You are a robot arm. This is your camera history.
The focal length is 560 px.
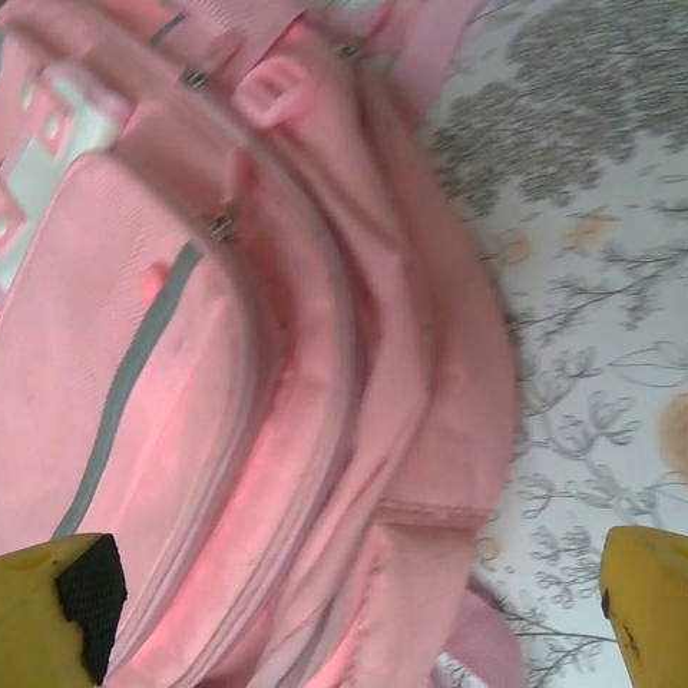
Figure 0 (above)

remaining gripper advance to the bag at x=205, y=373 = 9.7 centimetres
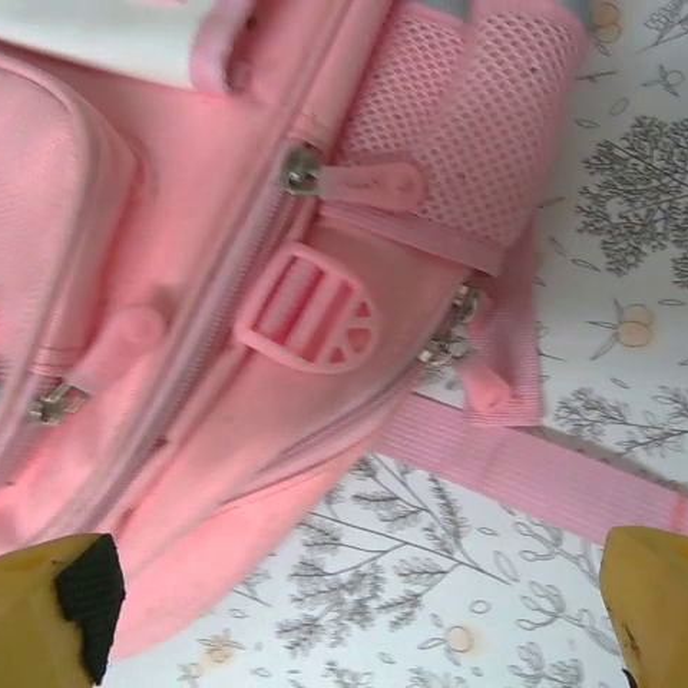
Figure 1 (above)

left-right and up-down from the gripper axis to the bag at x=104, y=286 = Left 7.4 centimetres, then up 1.7 centimetres
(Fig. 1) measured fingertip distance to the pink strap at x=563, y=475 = 12.3 centimetres
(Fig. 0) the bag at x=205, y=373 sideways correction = Left 5.0 centimetres
